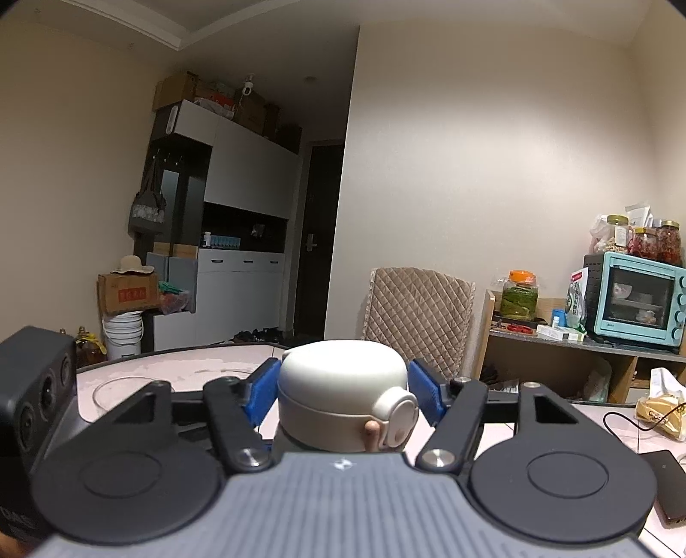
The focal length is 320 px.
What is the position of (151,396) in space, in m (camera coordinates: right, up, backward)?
(-0.057, -0.031, -0.077)

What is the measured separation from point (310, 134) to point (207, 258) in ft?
5.75

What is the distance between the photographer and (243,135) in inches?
94.28

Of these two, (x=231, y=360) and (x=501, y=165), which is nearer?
(x=231, y=360)

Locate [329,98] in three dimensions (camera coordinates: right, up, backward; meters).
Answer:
(-0.138, 1.677, -2.468)

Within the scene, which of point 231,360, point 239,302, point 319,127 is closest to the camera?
point 231,360

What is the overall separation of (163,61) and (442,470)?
2.84 meters

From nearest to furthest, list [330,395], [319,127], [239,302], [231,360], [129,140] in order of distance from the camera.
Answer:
[330,395]
[231,360]
[129,140]
[239,302]
[319,127]

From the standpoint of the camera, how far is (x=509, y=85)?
1143 millimetres

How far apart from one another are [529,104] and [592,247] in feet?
2.33

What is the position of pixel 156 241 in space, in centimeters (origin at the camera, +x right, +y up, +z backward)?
(-152.6, 38.7, -224.8)

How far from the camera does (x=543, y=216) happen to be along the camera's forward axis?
1144 millimetres

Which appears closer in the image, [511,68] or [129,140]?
[511,68]

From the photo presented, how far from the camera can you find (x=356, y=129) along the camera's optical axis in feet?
4.84

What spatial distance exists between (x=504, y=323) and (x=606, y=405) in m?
0.57

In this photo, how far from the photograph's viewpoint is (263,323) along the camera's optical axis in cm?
304.5

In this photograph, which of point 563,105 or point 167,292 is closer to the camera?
point 563,105

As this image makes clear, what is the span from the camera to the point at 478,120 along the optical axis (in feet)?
4.03

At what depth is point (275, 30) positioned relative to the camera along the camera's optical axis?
1.51 meters

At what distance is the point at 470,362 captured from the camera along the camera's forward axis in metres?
1.27

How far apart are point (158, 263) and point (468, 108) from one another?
2388 mm

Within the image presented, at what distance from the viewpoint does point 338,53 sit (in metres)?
1.76

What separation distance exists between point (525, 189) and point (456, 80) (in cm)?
63.2
